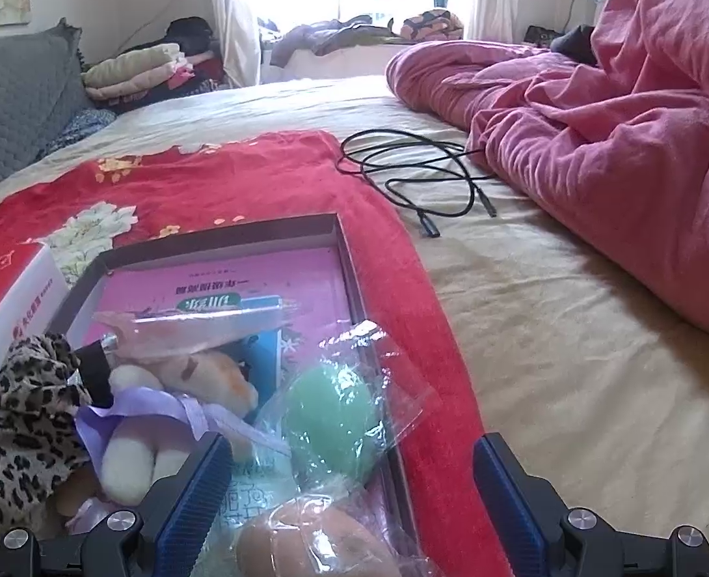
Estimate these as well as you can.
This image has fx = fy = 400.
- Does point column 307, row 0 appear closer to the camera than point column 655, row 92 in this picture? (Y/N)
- N.
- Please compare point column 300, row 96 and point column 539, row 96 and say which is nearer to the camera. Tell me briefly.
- Point column 539, row 96, I think.
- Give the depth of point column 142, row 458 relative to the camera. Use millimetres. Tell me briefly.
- Somewhere near 115 millimetres.
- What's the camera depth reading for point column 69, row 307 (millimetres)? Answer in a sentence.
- It's 261 millimetres away.
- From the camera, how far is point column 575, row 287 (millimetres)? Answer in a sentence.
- It's about 302 millimetres away.
